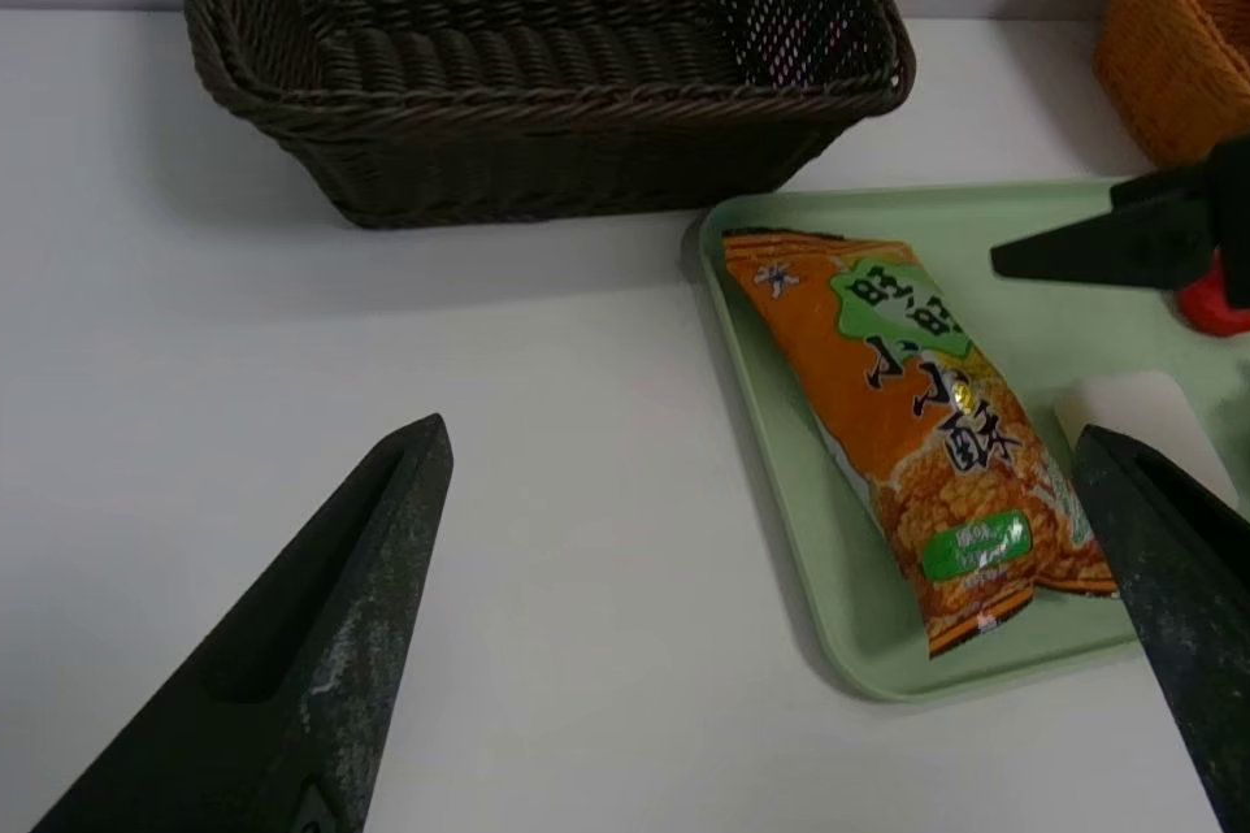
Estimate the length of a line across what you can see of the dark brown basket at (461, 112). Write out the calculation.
Real size: about 25.8 cm
Edge pixels: (234, 113), (879, 113)
Size in the image = 879 - 234 = 645 px
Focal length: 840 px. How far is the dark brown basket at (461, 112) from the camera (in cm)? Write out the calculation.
Distance = focal length * real size / size in the image = 840 * 25.8 / 645 = 33.6 cm
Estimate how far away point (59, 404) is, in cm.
33.5
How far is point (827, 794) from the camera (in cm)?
31.6
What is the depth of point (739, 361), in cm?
39.3
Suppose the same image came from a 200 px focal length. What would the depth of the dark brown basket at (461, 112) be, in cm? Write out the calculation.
Distance = focal length * real size / size in the image = 200 * 25.8 / 645 = 8.0 cm
